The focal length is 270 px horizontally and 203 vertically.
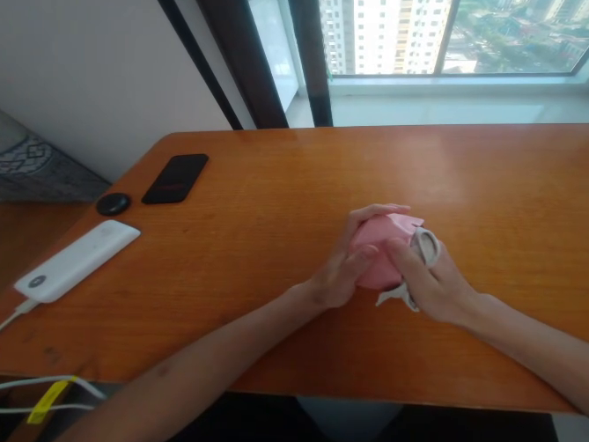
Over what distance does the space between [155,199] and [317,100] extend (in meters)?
0.49

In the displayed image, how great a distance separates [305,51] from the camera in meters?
0.53

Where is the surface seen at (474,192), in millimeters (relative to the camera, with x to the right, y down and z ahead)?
(308, -60, 416)

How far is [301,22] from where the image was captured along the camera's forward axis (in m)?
0.48

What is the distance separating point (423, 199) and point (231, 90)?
545 millimetres

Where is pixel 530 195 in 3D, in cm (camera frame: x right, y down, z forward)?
(39.2, -4.9, 38.7)

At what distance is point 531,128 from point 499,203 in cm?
33.8

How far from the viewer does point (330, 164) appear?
1.733 ft

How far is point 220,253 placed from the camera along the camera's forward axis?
0.48 meters

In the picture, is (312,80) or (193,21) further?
(312,80)

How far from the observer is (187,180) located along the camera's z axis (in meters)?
0.60

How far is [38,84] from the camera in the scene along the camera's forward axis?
43.00 inches

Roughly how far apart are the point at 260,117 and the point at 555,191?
715 millimetres

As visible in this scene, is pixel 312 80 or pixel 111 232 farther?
pixel 312 80

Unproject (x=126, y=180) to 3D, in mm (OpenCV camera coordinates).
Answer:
(-340, -116, 635)

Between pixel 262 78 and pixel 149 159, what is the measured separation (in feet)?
1.20

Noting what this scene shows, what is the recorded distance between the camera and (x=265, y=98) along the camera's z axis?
0.68m

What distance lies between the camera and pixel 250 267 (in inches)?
17.68

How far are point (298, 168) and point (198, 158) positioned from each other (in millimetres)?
236

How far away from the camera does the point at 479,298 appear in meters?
0.26
